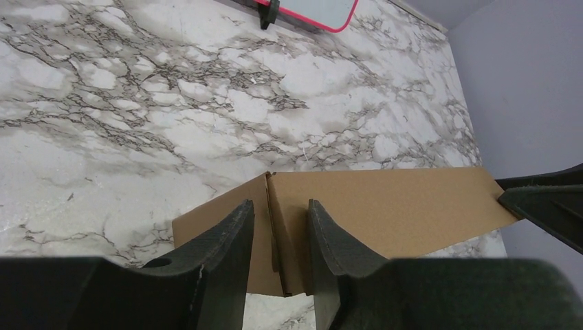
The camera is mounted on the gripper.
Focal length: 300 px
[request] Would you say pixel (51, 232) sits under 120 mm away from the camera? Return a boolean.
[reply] false
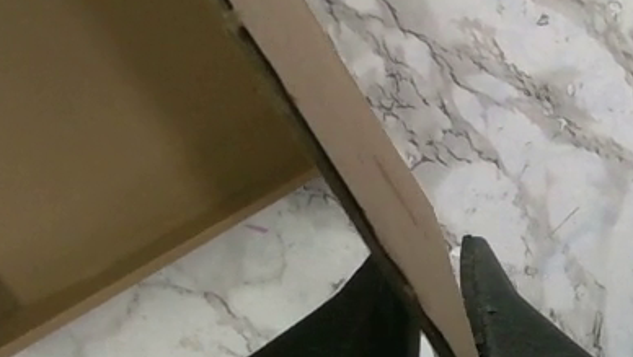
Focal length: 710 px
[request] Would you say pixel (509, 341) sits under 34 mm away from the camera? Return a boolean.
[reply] false
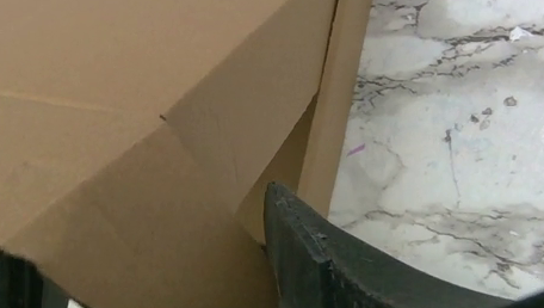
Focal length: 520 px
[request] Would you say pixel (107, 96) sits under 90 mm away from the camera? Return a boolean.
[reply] false
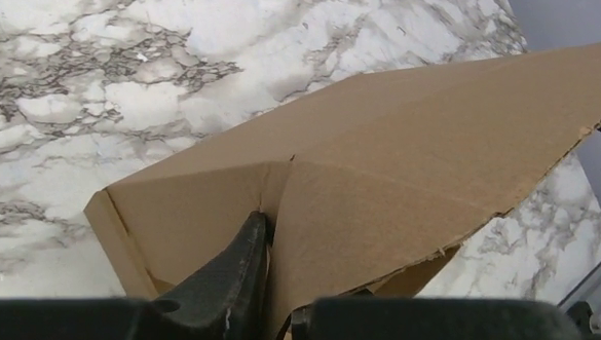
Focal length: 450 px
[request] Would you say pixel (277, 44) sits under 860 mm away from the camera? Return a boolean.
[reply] true
